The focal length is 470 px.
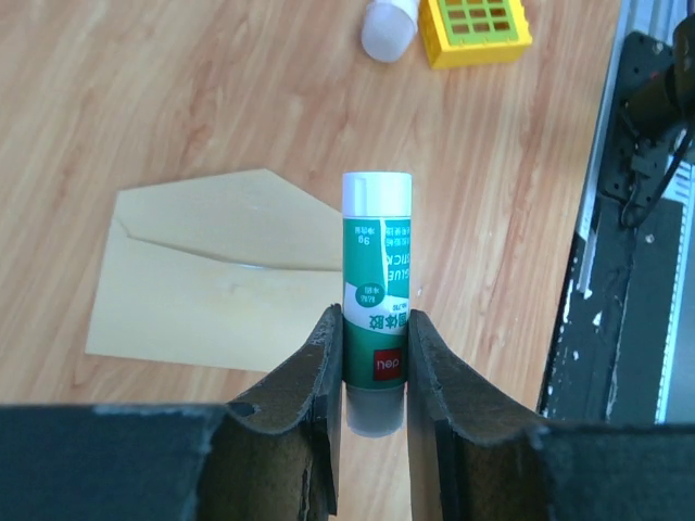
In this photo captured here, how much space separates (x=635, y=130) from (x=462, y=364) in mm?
487

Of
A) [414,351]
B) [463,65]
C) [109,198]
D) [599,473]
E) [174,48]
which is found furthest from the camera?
[463,65]

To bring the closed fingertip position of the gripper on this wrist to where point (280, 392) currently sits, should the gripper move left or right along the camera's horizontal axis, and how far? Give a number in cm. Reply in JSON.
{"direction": "left", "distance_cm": 2.2}

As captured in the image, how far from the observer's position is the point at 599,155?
47.2 cm

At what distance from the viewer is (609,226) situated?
0.460m

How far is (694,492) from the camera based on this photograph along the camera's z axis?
1.15 inches

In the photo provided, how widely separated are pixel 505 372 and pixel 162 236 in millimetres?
319

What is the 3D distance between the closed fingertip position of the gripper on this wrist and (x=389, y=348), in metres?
0.020

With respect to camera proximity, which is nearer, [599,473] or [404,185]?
[599,473]

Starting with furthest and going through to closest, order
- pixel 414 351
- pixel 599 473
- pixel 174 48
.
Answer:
pixel 174 48
pixel 414 351
pixel 599 473

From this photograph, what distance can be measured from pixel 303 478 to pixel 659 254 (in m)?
0.518

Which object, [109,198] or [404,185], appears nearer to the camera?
[404,185]

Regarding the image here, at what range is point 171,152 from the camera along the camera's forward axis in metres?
0.404

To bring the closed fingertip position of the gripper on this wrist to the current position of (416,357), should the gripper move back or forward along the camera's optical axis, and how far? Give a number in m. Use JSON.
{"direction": "back", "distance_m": 0.038}

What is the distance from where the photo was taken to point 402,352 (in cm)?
13.2

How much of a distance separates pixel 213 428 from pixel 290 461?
0.81 inches

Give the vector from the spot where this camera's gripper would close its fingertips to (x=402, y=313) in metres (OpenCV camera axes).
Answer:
(0.005, -0.004, -0.018)

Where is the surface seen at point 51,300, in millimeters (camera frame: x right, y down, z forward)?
(-224, 30, 372)

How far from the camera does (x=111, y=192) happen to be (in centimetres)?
39.2

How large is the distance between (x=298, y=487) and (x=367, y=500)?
0.364 m

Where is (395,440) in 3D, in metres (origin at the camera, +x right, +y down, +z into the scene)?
(0.042, 0.153, 0.395)

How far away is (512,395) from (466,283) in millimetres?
110

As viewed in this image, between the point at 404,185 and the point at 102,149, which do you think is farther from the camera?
the point at 102,149

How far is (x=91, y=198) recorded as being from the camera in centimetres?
38.9

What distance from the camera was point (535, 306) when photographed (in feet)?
1.422

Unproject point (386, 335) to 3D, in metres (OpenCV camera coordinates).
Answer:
(0.011, 0.021, 0.130)

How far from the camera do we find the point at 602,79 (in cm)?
48.8
